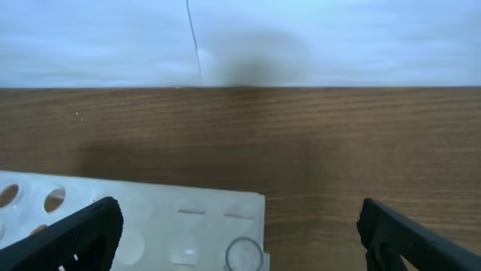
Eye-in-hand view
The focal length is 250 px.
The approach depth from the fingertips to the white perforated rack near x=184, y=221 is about 2.9cm.
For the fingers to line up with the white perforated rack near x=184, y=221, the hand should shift 3.7cm left.
